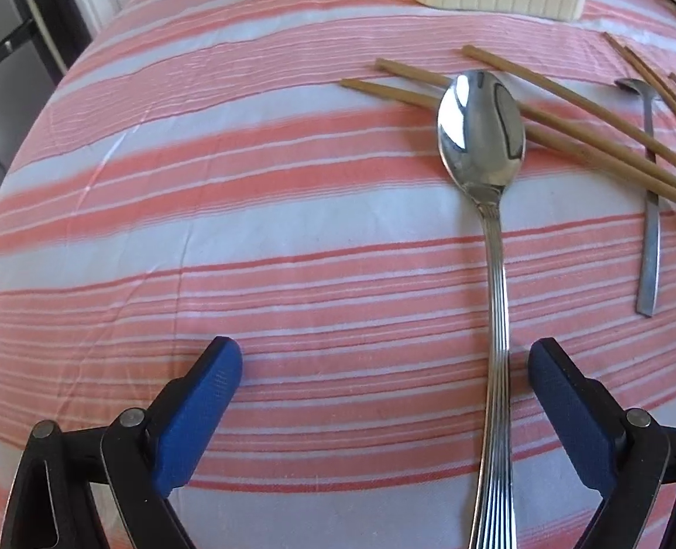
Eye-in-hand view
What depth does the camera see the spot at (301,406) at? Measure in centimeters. It's about 11.0cm away.
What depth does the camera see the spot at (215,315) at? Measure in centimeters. It's about 12.8cm away.
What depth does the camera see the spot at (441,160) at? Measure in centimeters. It's about 14.8cm away.
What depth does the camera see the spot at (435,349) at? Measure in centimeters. It's about 11.4cm away.
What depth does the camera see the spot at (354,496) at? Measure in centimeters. It's about 9.5cm away.
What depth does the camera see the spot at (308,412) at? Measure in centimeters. It's about 10.9cm away.
